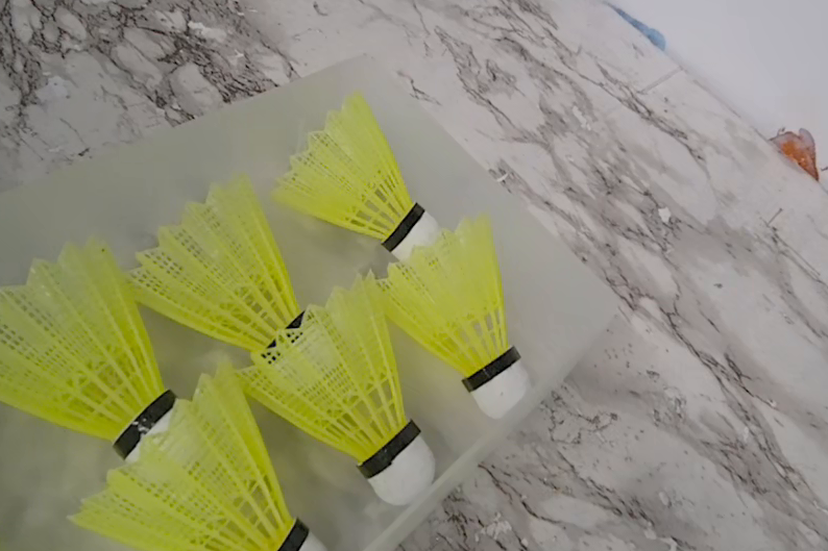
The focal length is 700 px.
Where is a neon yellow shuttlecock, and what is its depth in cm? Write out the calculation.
Position in the image: (61, 355)
Edges: (5, 288), (142, 436)
Size in the image = √((142 - 5)² + (436 - 288)²) = 202 px
Actual size ≈ 5.3 cm
Depth = focal length × actual size / size in the image = 700 × 5.3 / 202 = 18.4 cm
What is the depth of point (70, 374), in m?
0.202
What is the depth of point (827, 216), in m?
0.478
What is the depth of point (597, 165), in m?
0.434
